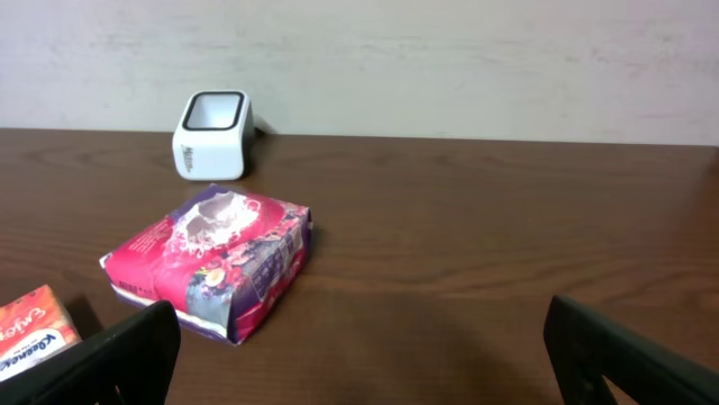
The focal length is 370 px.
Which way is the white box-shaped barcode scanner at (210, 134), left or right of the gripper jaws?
left
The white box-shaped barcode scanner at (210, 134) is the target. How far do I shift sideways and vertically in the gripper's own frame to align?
left by 18.3 centimeters, down by 4.1 centimeters
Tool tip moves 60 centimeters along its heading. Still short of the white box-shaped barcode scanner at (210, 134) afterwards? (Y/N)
N
